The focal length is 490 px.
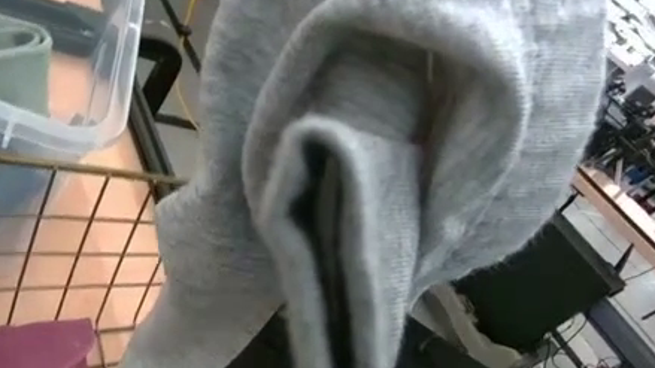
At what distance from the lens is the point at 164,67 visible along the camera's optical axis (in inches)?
23.99

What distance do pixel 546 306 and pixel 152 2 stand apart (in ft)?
8.762

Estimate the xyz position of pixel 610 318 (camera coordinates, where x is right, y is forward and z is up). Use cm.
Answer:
(114.3, 204.4, -54.9)

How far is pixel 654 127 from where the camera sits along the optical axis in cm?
288.6

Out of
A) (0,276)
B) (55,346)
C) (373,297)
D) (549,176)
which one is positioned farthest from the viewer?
(0,276)

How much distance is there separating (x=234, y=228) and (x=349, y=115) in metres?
0.039

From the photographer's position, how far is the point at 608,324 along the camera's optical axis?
2.047 meters

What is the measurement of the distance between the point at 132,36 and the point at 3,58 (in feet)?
0.276

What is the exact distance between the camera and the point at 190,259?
0.107m

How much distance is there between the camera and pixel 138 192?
1.447 ft

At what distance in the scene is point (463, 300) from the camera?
2238 millimetres

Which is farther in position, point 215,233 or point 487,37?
point 215,233

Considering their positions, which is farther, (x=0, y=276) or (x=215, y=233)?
(x=0, y=276)

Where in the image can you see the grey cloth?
[314,225]

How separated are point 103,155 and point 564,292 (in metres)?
1.986

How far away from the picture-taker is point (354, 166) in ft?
0.236

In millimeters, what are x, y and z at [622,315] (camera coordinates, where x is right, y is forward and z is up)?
(1193, 2053, -538)

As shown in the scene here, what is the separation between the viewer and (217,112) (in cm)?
9.7
